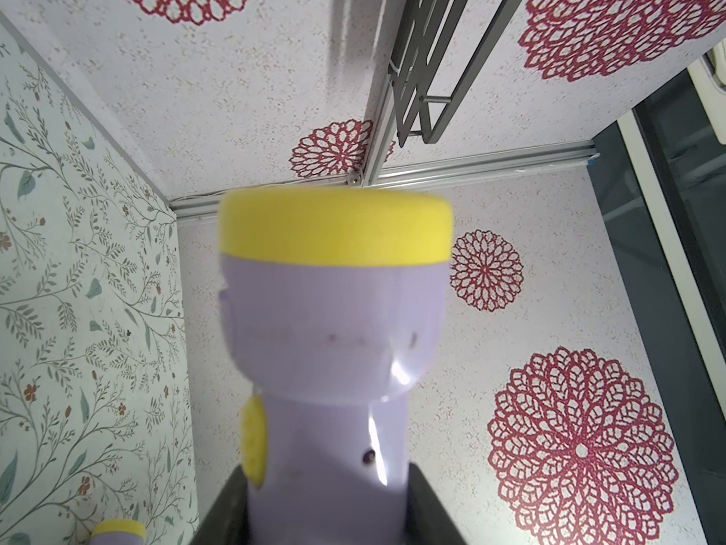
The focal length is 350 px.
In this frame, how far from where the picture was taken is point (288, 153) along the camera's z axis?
0.635m

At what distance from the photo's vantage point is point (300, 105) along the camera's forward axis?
20.79 inches

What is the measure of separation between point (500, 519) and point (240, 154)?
2.682 ft

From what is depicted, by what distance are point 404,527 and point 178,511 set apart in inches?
21.31

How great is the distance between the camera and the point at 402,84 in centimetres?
44.1

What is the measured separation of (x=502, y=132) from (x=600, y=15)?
25.1 centimetres

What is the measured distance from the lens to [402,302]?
0.211 ft

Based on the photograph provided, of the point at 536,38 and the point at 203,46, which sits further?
the point at 536,38

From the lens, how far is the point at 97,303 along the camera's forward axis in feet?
1.143

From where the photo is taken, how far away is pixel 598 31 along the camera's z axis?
1.766ft

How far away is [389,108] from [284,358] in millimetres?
535

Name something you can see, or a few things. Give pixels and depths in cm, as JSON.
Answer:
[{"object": "flashlight", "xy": [324, 407], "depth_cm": 6.4}]

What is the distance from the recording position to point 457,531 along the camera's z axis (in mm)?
71

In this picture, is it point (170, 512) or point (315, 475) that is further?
point (170, 512)

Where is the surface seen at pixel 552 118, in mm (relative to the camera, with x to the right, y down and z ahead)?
(371, -286, 744)

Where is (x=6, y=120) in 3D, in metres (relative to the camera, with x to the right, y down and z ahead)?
(-0.293, -0.118, 0.263)

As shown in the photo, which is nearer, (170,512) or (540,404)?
(170,512)

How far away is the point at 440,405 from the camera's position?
0.731 metres
